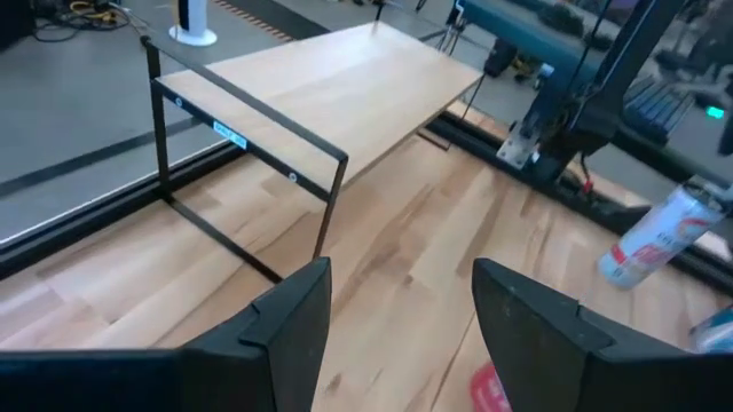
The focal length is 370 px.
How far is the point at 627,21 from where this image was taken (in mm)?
504

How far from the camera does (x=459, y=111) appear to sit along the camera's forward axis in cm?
75.5

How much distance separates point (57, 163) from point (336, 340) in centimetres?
167.0

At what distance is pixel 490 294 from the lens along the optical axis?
0.300 feet

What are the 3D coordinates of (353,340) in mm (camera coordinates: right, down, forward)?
(-16, 126, 358)

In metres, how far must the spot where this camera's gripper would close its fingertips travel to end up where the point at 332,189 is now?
0.173

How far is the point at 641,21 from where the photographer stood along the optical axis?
1.597ft

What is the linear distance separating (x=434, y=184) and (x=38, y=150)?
171.3 centimetres

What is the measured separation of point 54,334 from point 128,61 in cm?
233.9

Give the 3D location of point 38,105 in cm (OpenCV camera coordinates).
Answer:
(-149.5, -46.9, 165.7)

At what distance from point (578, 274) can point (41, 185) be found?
1.747m

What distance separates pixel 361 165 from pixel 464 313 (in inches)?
8.57

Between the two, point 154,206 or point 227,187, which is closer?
point 154,206

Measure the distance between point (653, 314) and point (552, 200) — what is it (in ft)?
0.719

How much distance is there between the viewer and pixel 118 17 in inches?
95.05

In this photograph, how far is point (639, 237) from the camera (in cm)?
48.5

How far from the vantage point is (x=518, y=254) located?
0.512m

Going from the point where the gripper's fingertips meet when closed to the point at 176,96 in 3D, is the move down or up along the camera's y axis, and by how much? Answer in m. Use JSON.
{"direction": "up", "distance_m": 0.116}

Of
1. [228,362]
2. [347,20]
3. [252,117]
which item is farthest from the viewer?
[347,20]

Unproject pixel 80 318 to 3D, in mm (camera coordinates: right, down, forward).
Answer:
(-242, 91, 307)

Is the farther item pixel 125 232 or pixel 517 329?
pixel 125 232

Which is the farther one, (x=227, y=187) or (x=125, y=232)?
(x=227, y=187)

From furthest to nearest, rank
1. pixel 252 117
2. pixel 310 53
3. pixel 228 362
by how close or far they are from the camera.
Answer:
1. pixel 310 53
2. pixel 252 117
3. pixel 228 362

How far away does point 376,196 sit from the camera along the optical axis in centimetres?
52.1

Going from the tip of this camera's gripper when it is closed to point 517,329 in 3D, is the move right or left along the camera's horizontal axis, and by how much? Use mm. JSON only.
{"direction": "right", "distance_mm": 22}

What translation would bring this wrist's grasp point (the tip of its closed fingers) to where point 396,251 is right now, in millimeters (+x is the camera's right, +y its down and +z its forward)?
(23, 32, 346)

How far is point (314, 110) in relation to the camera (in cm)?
35.7
